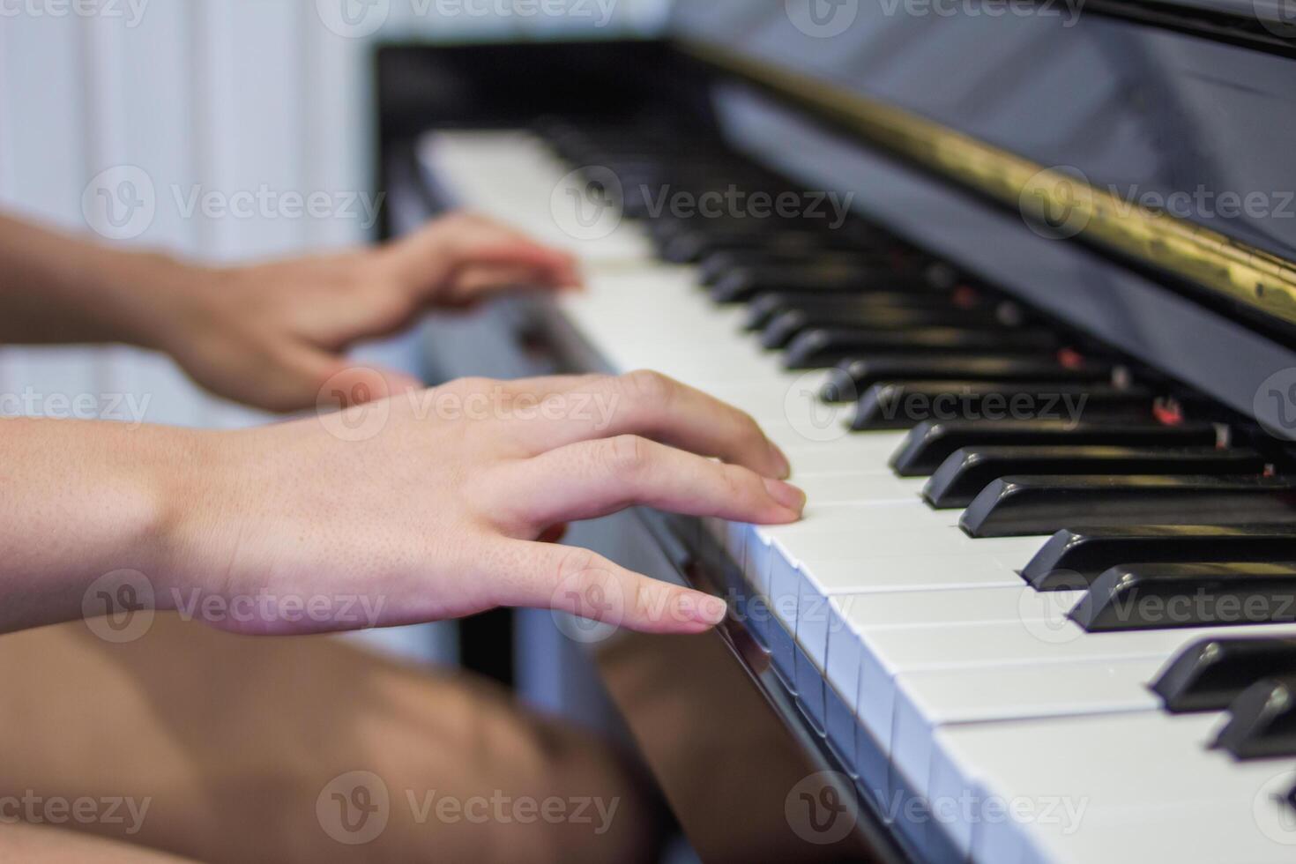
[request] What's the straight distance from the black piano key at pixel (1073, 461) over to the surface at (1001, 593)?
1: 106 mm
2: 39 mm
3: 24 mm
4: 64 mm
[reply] 4
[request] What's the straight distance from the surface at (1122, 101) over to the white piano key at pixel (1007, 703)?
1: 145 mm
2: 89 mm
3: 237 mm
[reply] 3
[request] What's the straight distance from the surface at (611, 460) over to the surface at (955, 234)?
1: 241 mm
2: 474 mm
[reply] 1
